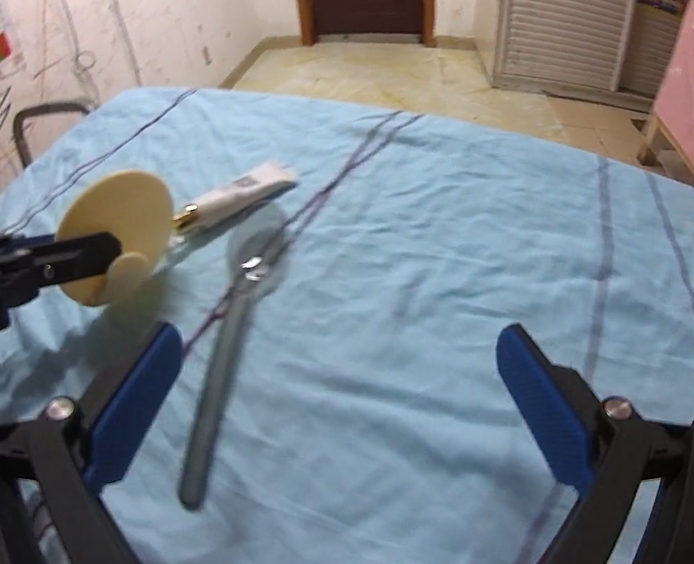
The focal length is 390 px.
Camera distance of pixel 471,262 (centimetres)? 18.5
Looking at this photo, would you say pixel 295,119 is nearer to the camera than pixel 306,201? Write 1 for yes and 0 for no. 0
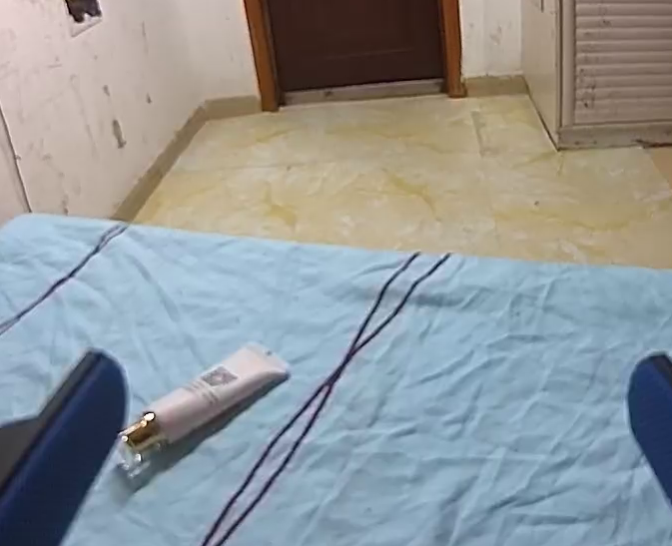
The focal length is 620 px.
Camera distance of pixel 97,421 (centimetres)? 9.6
Looking at this photo, would you say pixel 575,475 is nearer to the camera than pixel 46,304? Write 1 for yes and 0 for no. 1
